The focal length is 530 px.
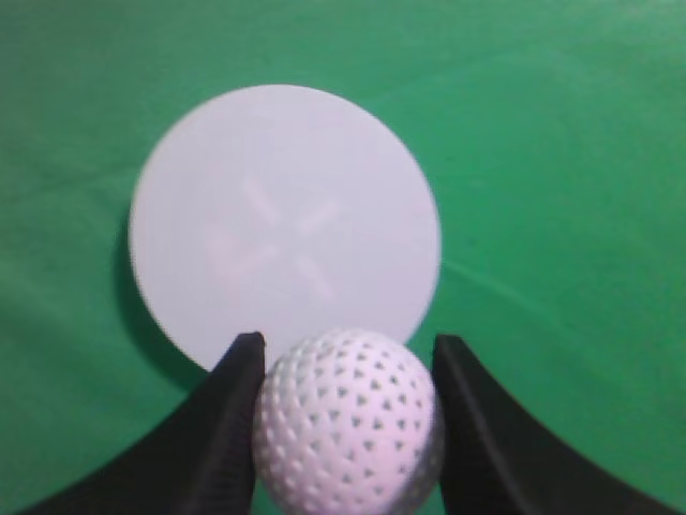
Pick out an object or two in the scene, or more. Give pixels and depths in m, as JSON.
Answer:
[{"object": "ball", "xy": [349, 424], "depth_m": 0.092}, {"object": "green table", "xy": [558, 160], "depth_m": 0.200}, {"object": "round white plate", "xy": [284, 221], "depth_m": 0.207}]

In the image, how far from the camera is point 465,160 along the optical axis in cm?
20.5

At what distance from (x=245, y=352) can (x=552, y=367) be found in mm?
138

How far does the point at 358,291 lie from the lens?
20.5cm

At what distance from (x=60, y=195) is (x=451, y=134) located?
0.167m

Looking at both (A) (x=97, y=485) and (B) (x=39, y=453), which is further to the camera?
(B) (x=39, y=453)

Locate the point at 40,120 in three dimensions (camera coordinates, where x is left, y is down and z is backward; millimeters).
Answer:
(131, -51, -230)

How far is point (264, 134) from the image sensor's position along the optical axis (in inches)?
8.15

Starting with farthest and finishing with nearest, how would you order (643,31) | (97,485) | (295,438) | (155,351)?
1. (155,351)
2. (643,31)
3. (295,438)
4. (97,485)

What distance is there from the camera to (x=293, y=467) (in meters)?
0.092

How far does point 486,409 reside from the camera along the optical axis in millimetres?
87

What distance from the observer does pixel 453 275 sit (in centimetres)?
20.5

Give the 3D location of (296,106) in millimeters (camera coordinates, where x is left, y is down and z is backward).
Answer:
(18, -52, -206)

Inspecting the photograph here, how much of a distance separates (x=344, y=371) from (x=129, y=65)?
0.605ft

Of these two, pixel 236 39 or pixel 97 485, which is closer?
pixel 97 485

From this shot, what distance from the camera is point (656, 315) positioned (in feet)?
0.637

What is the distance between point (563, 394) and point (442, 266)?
65 mm

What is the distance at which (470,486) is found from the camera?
0.275 feet
